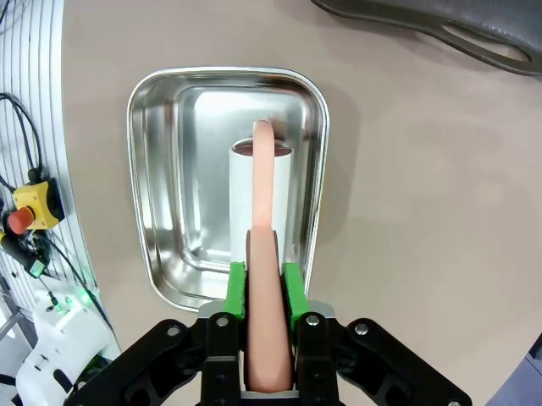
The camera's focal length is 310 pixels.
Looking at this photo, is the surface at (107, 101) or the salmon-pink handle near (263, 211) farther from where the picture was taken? The surface at (107, 101)
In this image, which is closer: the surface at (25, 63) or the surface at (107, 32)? The surface at (107, 32)
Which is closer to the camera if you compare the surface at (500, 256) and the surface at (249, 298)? The surface at (249, 298)
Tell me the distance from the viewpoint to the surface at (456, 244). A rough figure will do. 24 cm
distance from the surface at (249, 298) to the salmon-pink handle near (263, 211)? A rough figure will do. 6 cm
